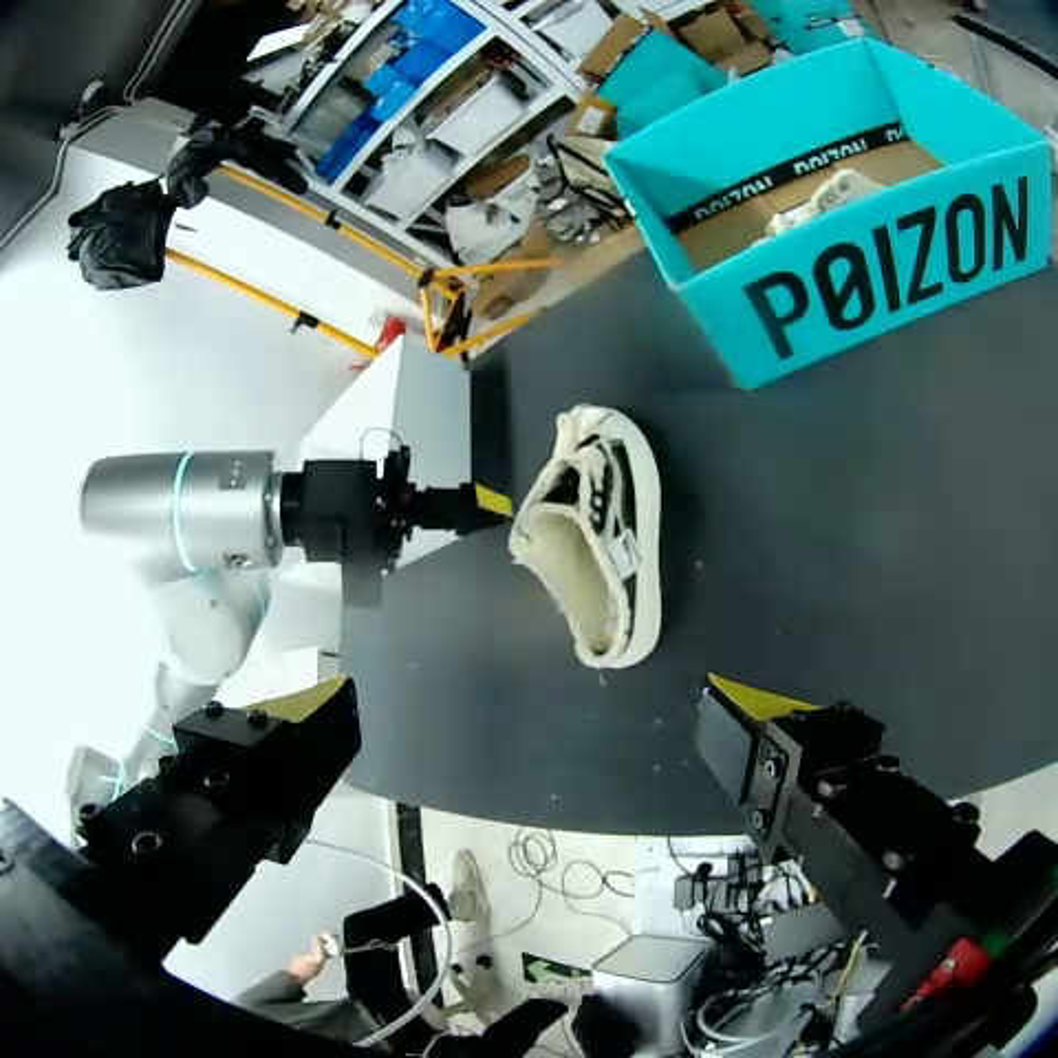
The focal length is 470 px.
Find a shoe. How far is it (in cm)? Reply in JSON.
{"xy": [585, 534], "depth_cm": 38.2}
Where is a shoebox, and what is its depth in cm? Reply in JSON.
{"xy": [801, 274], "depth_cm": 26.6}
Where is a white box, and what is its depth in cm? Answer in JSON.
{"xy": [463, 133], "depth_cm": 148.4}
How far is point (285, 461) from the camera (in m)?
1.74
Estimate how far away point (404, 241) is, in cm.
206.6
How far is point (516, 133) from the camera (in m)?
1.84
